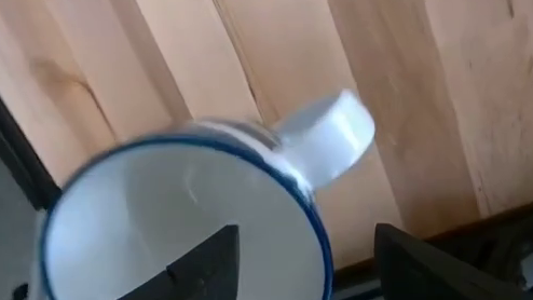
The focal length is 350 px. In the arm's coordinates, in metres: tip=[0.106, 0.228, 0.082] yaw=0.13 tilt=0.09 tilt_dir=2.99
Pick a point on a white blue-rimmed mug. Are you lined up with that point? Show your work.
White blue-rimmed mug: pixel (121, 213)
Where the gripper would land: (311, 240)
Gap right in the picture ≈ -0.063 m
Gap up in the picture ≈ 0.004 m
Picture right, in the arm's axes = (cos(yaw), sin(yaw)) = (cos(0.13), sin(0.13)) = (0.992, 0.130)
Picture up, in the arm's axes = (-sin(yaw), cos(yaw)) = (-0.130, 0.992)
Move = gap right × picture right + gap up × picture up = -0.063 × (0.992, 0.130) + 0.004 × (-0.130, 0.992) = (-0.063, -0.004) m
Goal = tip + move = (0.106, 0.228) + (-0.063, -0.004) = (0.043, 0.224) m
Length of the move = √((-0.063)² + (-0.004)²) = 0.063 m
Lined up (within 0.02 m)? 0.063 ≥ 0.02, so no
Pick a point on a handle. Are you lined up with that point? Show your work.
Handle: pixel (327, 134)
Where the gripper would land: (311, 240)
Gap right in the picture ≈ 0.003 m
Gap up in the picture ≈ 0.033 m
Picture right, in the arm's axes = (cos(yaw), sin(yaw)) = (cos(0.13), sin(0.13)) = (0.992, 0.130)
Picture up, in the arm's axes = (-sin(yaw), cos(yaw)) = (-0.130, 0.992)
Move = gap right × picture right + gap up × picture up = 0.003 × (0.992, 0.130) + 0.033 × (-0.130, 0.992) = (-0.001, 0.033) m
Goal = tip + move = (0.106, 0.228) + (-0.001, 0.033) = (0.105, 0.261) m
Length of the move = √((-0.001)² + 0.033²) = 0.033 m
Lined up (within 0.02 m)? 0.033 ≥ 0.02, so no
